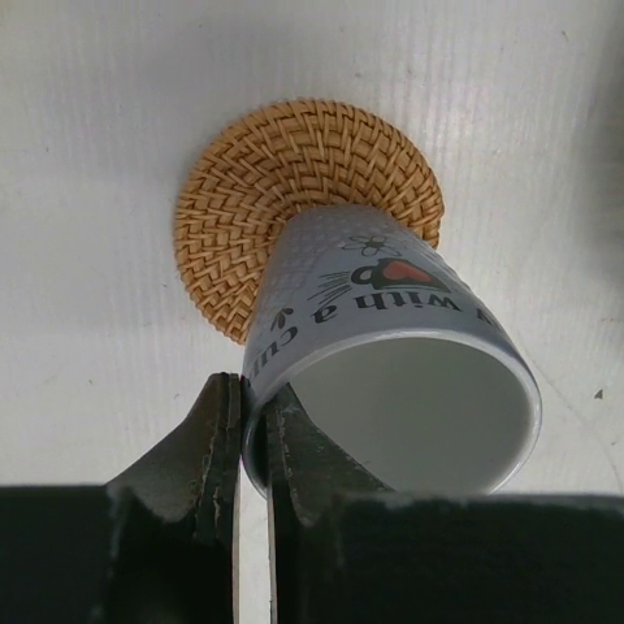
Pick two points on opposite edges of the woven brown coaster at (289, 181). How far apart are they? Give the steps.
True size ≈ 9.5 cm
Opposite edges: (177, 262), (413, 143)
Apparent size = √((413 − 177)² + (262 − 143)²) = 264 px
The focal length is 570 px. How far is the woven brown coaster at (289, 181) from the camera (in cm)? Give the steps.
Depth = focal length × true size / apparent size = 570 × 9.5 / 264 = 20.5 cm
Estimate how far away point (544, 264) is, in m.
0.21
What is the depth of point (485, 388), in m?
0.13
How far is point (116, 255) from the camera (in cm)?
21.8
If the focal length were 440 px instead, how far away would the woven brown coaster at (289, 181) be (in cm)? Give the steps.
Depth = focal length × true size / apparent size = 440 × 9.5 / 264 = 15.8 cm
